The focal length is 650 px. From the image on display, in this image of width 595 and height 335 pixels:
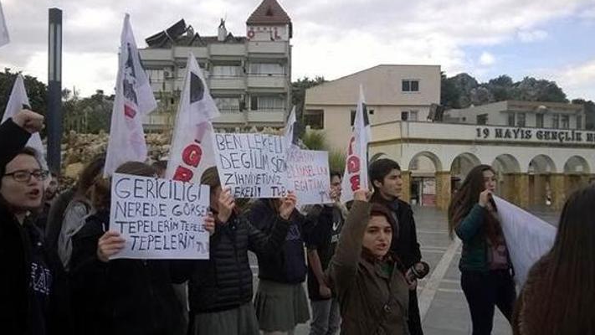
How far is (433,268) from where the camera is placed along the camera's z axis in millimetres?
13747

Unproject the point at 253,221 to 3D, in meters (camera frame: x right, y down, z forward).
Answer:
(-0.37, 0.46, 5.53)

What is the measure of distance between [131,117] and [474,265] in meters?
3.05

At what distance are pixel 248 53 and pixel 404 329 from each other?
188 ft

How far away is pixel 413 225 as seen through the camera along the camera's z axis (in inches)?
246

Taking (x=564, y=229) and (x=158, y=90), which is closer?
(x=564, y=229)

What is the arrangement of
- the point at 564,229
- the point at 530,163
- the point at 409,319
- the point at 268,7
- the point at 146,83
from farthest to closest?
the point at 268,7 > the point at 530,163 > the point at 409,319 > the point at 146,83 > the point at 564,229

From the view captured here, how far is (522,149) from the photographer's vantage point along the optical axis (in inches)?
1766

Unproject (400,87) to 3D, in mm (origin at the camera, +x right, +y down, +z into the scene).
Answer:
(8467, -6575, 53369)

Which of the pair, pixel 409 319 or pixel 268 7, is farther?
pixel 268 7

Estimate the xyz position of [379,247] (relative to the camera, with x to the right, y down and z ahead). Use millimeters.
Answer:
(478, 466, 3777)

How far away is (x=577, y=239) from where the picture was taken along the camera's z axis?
2.07 meters

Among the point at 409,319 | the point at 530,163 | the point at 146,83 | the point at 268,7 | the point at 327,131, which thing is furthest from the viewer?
the point at 268,7

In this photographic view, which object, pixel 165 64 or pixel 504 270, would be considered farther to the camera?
pixel 165 64

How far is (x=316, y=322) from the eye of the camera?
6215 millimetres

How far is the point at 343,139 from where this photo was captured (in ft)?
178

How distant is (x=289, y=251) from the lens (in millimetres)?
5762

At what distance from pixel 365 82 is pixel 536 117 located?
17.4 meters

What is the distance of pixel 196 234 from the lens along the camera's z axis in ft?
12.9

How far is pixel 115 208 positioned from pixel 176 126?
115 cm

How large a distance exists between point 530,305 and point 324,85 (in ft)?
173

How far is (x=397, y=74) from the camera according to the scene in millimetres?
53371

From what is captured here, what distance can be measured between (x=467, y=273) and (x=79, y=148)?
32.8 m
